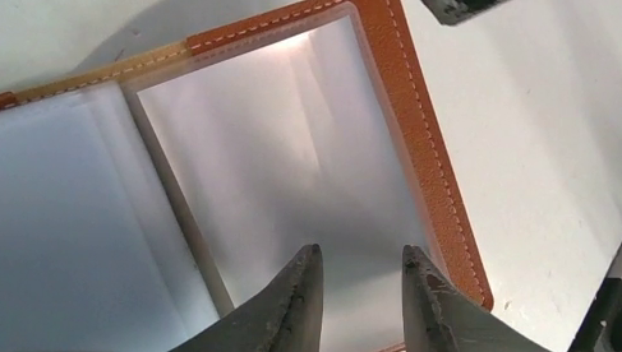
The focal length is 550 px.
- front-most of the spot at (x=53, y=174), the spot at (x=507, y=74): The spot at (x=53, y=174)
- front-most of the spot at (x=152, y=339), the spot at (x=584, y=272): The spot at (x=152, y=339)
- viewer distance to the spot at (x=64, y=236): 130 mm
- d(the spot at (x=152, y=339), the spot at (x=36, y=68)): 72 mm
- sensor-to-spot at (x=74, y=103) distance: 132 mm
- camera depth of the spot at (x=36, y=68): 139 mm
